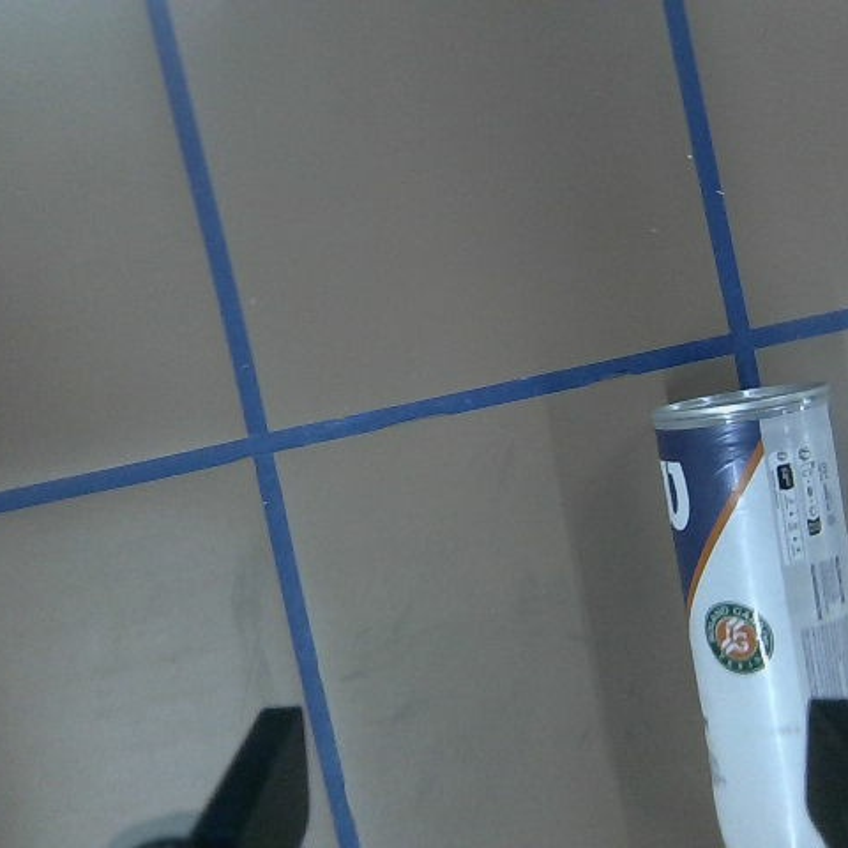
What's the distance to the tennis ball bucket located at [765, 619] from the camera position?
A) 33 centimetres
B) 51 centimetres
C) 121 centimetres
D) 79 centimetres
A

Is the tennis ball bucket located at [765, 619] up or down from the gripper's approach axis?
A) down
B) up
A

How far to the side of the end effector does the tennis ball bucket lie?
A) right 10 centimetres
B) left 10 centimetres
A

